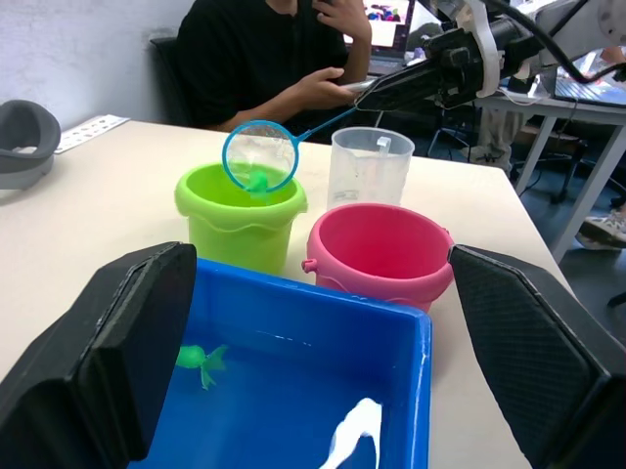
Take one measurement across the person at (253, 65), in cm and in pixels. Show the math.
True size: about 44.9 cm
Opposite edges: (176, 65), (369, 65)
Apparent size = 369 - 176 = 193 px
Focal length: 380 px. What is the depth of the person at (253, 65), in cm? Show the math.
Depth = focal length * true size / apparent size = 380 * 44.9 / 193 = 88.4 cm
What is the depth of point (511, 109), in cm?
100.0
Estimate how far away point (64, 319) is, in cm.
6.1
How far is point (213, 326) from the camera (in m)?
0.28
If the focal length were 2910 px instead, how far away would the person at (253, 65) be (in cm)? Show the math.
Depth = focal length * true size / apparent size = 2910 * 44.9 / 193 = 677.0 cm
